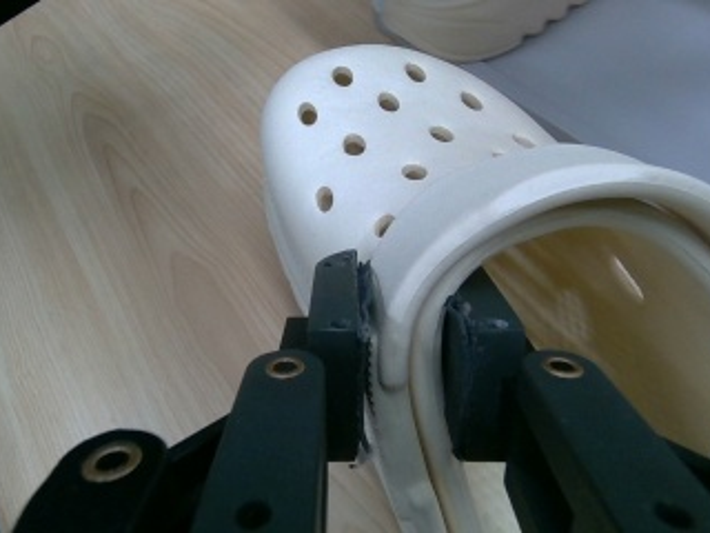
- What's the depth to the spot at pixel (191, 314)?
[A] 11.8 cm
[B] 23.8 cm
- [B]
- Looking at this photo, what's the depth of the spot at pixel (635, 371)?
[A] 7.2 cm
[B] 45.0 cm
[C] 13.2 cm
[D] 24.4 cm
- [C]
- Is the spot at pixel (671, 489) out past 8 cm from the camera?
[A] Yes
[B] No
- [B]
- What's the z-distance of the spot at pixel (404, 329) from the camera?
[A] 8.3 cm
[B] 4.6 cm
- [A]
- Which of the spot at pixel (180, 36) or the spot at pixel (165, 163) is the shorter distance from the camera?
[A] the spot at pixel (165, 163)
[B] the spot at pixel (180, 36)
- [A]
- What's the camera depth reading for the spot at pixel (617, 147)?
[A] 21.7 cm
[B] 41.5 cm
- [A]
